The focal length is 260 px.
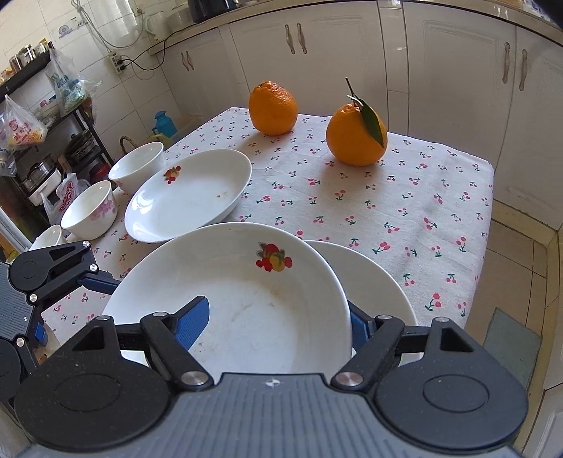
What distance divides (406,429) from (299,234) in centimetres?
23.6

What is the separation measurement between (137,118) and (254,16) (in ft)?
3.818

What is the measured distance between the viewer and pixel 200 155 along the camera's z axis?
375 mm

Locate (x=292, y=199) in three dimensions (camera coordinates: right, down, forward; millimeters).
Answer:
(23, -50, 306)

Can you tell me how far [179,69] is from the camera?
1.401 m

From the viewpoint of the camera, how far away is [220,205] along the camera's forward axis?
32.6cm

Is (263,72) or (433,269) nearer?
(433,269)

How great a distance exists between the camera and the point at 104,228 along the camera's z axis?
34.8 cm

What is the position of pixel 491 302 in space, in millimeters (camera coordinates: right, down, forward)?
(712, 198, 616)

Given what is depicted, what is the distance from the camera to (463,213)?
0.768 feet

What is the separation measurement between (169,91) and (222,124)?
1.593 metres

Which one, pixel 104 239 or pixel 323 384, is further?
pixel 104 239

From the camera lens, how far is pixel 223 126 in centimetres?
49.8

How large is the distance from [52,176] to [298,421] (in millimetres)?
1576

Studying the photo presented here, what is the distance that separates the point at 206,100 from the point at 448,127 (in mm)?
1436

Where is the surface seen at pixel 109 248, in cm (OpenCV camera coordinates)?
(-23.9, 1.0, 33.3)

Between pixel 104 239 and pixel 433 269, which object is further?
pixel 104 239

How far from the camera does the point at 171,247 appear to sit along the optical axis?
0.588 feet

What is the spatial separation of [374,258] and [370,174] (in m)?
0.128

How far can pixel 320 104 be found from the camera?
1.031 m

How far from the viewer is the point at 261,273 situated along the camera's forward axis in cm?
16.8

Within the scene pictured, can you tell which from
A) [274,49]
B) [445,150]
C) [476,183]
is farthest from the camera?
[274,49]

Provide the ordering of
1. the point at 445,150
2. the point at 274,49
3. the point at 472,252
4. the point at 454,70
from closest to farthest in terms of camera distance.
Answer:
the point at 472,252 < the point at 445,150 < the point at 454,70 < the point at 274,49
